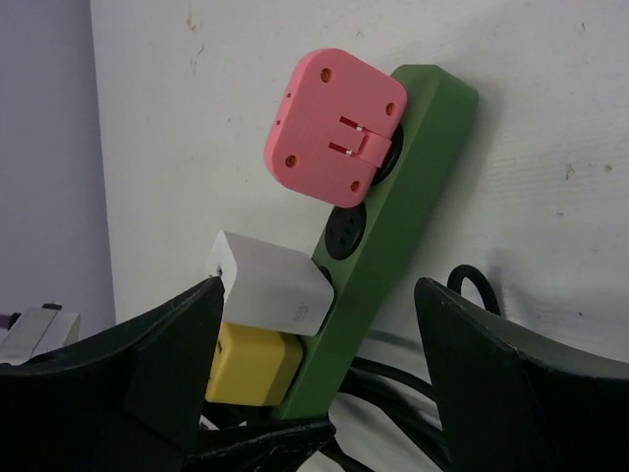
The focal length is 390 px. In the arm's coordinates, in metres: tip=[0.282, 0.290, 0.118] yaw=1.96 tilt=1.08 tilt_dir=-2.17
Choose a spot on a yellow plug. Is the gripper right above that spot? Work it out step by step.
Yellow plug: pixel (257, 361)
Going straight down, the gripper lands at: (453, 265)
Offset right in the image ≈ -0.057 m
Offset up in the image ≈ -0.046 m
Image right, in the arm's axes = (cos(yaw), sin(yaw)) = (cos(1.96), sin(1.96)) = (-0.379, 0.925)
Image up, in the arm's axes = (-sin(yaw), cos(yaw)) = (-0.925, -0.379)
Move = offset right · image right + offset up · image up = -0.057 · (-0.379, 0.925) + (-0.046) · (-0.925, -0.379) = (0.064, -0.035) m
Goal = tip + move = (0.282, 0.290) + (0.064, -0.035) = (0.346, 0.255) m
Length of the move = √(0.064² + (-0.035)²) = 0.073 m
Lined up (within 0.02 m)? 0.073 ≥ 0.02, so no
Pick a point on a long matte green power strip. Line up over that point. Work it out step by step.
Long matte green power strip: pixel (439, 113)
Going straight down, the gripper lands at: (453, 265)
Offset right in the image ≈ 0.013 m (measured parallel to the ground, though from here the point appears left of the landing spot)
Offset up in the image ≈ 0.078 m
Image right, in the arm's axes = (cos(yaw), sin(yaw)) = (cos(1.96), sin(1.96)) = (-0.379, 0.925)
Image up, in the arm's axes = (-sin(yaw), cos(yaw)) = (-0.925, -0.379)
Move = offset right · image right + offset up · image up = 0.013 · (-0.379, 0.925) + 0.078 · (-0.925, -0.379) = (-0.077, -0.018) m
Goal = tip + move = (0.282, 0.290) + (-0.077, -0.018) = (0.205, 0.272) m
Length of the move = √((-0.077)² + (-0.018)²) = 0.079 m
Lined up before moving (within 0.02 m)? 0.079 ≥ 0.02, so no
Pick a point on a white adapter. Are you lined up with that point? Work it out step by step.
White adapter: pixel (278, 290)
Going straight down, the gripper lands at: (453, 265)
Offset right in the image ≈ -0.042 m
Offset up in the image ≈ -0.008 m
Image right, in the arm's axes = (cos(yaw), sin(yaw)) = (cos(1.96), sin(1.96)) = (-0.379, 0.925)
Image up, in the arm's axes = (-sin(yaw), cos(yaw)) = (-0.925, -0.379)
Move = offset right · image right + offset up · image up = -0.042 · (-0.379, 0.925) + (-0.008) · (-0.925, -0.379) = (0.023, -0.036) m
Goal = tip + move = (0.282, 0.290) + (0.023, -0.036) = (0.305, 0.254) m
Length of the move = √(0.023² + (-0.036)²) = 0.043 m
Lined up (within 0.02 m)? 0.043 ≥ 0.02, so no
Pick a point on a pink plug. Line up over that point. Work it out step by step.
Pink plug: pixel (341, 107)
Going straight down, the gripper lands at: (453, 265)
Offset right in the image ≈ -0.012 m
Offset up in the image ≈ 0.076 m
Image right, in the arm's axes = (cos(yaw), sin(yaw)) = (cos(1.96), sin(1.96)) = (-0.379, 0.925)
Image up, in the arm's axes = (-sin(yaw), cos(yaw)) = (-0.925, -0.379)
Move = offset right · image right + offset up · image up = -0.012 · (-0.379, 0.925) + 0.076 · (-0.925, -0.379) = (-0.066, -0.040) m
Goal = tip + move = (0.282, 0.290) + (-0.066, -0.040) = (0.216, 0.250) m
Length of the move = √((-0.066)² + (-0.040)²) = 0.077 m
Lined up before moving (within 0.02 m)? 0.077 ≥ 0.02, so no
